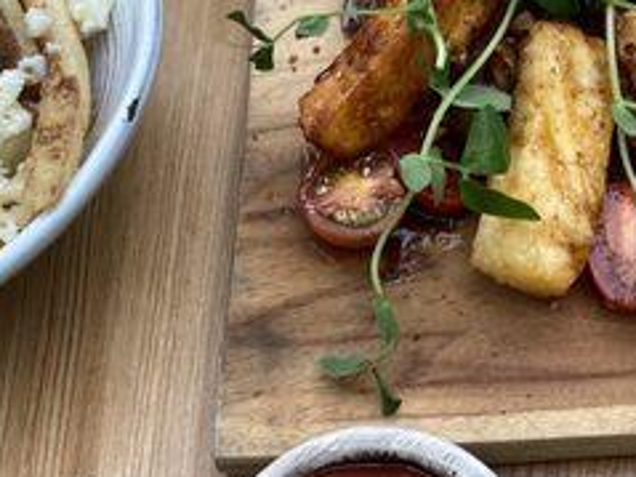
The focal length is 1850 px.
Q: What depth does the camera see the olive wood serving board at?
A: 47.1 centimetres.
Q: Is distance camera to the sliced cherry tomato at <629, 254> smaller than 100 centimetres? Return a boolean.
A: True
Q: Given 30 centimetres, is pixel <357, 166> nearer the camera than that? Return a boolean.
A: False
Q: Estimate how far from the lens pixel <634, 425> is.
A: 46.0 centimetres.
Q: What distance separates the sliced cherry tomato at <629, 254> from pixel <634, 425>?
A: 4.7 centimetres.
Q: How far is pixel <608, 467> from the olive wood serving board at <624, 358>?
A: 2.8 centimetres.
